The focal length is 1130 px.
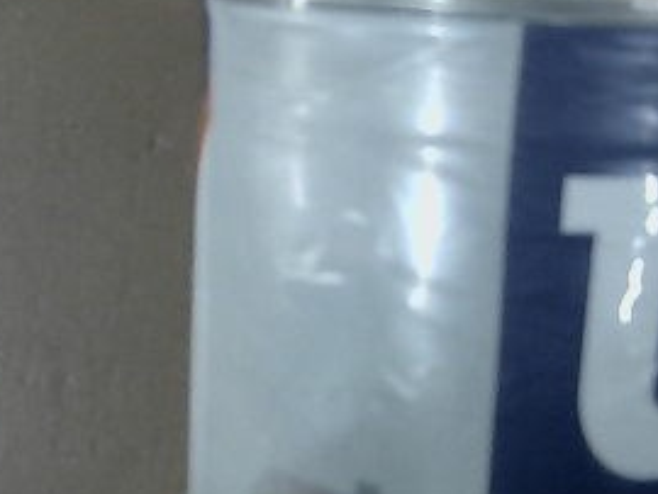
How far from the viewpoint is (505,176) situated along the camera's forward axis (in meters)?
0.120

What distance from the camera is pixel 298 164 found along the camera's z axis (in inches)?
4.95

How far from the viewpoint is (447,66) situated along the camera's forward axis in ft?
0.388

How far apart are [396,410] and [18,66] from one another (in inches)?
3.27

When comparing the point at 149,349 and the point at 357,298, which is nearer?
the point at 357,298

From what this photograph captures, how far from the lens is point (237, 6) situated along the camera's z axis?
0.130 m

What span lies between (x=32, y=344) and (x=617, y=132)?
0.340 ft

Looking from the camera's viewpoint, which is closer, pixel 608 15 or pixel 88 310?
pixel 608 15

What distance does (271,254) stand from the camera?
0.425 feet

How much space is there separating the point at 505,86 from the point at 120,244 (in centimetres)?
8.0

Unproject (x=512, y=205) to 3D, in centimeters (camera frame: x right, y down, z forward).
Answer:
(2.0, -0.4, 12.0)

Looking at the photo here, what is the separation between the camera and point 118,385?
18.4 cm

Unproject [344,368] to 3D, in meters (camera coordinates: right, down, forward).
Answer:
(0.002, 0.014, 0.127)

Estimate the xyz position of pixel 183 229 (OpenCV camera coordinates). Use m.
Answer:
(-0.023, -0.003, 0.177)

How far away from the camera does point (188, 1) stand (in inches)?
6.58

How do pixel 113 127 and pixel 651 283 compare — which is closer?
pixel 651 283

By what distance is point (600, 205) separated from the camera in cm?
12.1

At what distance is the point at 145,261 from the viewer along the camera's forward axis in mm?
178

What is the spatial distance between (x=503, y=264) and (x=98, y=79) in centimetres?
7.7
